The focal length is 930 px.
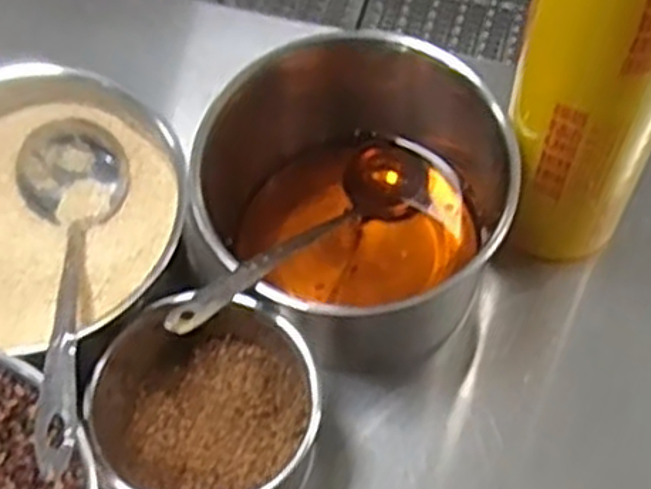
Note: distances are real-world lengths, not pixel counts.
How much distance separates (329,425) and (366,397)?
0.106 feet

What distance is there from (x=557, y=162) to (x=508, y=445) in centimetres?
18.9

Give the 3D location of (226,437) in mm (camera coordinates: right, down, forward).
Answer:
(-63, 125, 593)

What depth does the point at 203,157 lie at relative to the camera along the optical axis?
0.59 meters

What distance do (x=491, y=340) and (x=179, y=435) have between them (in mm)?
225

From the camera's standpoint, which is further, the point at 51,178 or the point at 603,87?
the point at 51,178

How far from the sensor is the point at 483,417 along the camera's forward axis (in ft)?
2.04

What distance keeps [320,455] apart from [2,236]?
25.1cm

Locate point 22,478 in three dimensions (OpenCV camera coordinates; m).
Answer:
(-0.177, 0.137, 0.539)

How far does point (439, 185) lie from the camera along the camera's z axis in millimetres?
687

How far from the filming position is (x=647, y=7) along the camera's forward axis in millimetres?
442

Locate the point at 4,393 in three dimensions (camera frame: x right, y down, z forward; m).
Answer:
(-0.185, 0.086, 0.536)

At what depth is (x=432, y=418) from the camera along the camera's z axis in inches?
24.37

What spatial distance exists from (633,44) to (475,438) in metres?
0.28

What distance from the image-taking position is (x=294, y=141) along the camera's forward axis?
65.2cm

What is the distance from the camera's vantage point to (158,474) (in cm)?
58.5

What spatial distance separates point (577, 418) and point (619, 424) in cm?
2.7

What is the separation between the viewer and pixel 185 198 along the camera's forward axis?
1.875ft

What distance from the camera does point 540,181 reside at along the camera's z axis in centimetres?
57.9
